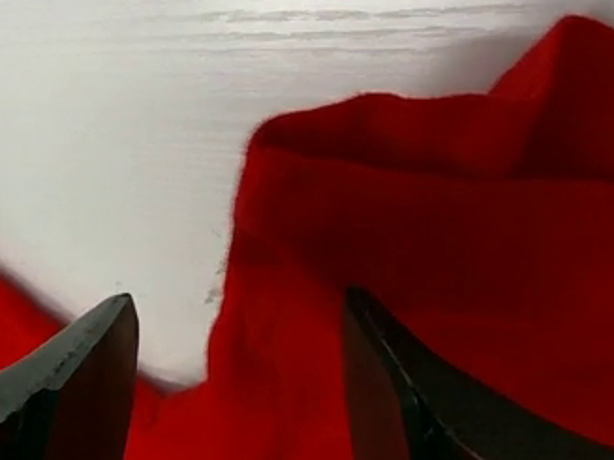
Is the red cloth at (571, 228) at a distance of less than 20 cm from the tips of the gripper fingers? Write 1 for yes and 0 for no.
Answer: 1
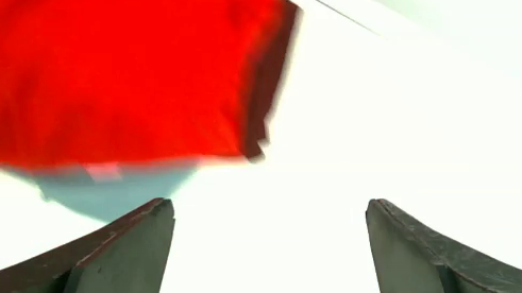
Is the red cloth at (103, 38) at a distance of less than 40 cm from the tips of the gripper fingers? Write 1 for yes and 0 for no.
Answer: 1
